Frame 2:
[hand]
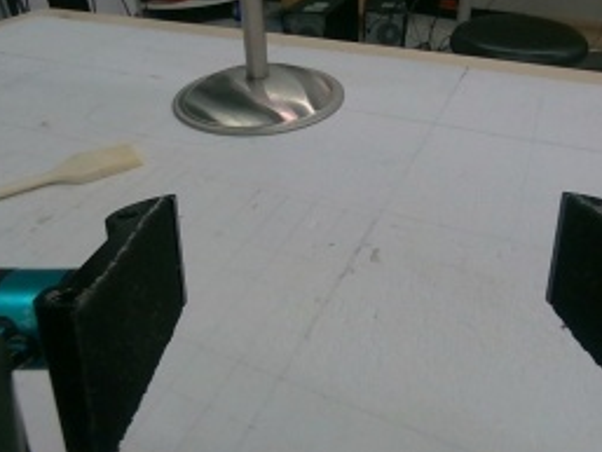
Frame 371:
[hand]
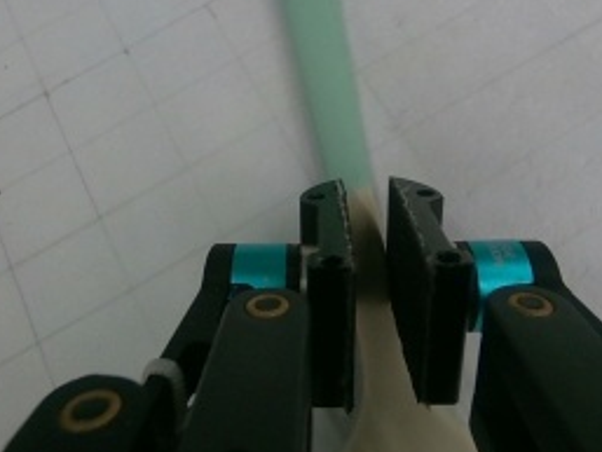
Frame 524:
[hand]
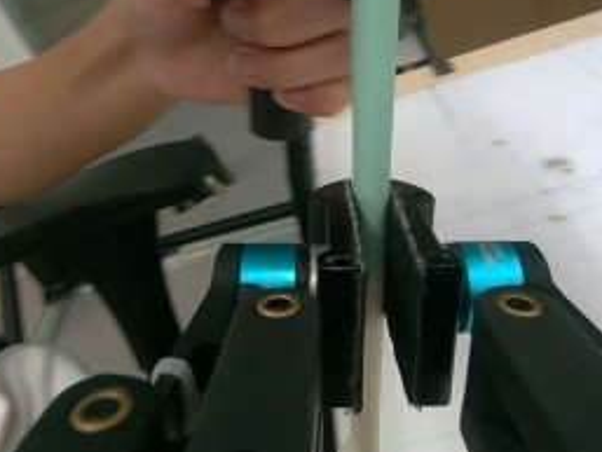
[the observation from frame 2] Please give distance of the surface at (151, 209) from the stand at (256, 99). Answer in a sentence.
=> I'd say 34.3 centimetres.
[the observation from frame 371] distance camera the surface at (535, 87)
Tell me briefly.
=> Approximately 11.6 centimetres.
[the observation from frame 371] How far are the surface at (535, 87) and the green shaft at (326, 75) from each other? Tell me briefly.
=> Estimated: 4.9 centimetres.
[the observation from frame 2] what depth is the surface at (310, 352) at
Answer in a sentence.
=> The surface at (310, 352) sits about 22.3 centimetres away.
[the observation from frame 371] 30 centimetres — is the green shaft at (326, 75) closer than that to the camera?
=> yes
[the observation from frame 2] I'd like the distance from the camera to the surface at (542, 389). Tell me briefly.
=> Maybe 20.2 centimetres.
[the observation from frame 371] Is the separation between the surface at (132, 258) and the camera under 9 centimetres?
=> no
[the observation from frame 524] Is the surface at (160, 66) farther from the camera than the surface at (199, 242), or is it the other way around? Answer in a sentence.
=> The surface at (199, 242) is more distant.
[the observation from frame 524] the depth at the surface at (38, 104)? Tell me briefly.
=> About 30.5 centimetres from the camera.
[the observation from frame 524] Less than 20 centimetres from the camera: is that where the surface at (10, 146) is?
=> no
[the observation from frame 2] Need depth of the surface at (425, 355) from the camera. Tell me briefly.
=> About 21.8 centimetres.
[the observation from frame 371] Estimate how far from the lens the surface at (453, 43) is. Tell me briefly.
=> Around 12.1 centimetres.
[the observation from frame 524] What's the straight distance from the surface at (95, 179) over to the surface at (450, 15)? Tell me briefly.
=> Estimated: 168.1 centimetres.
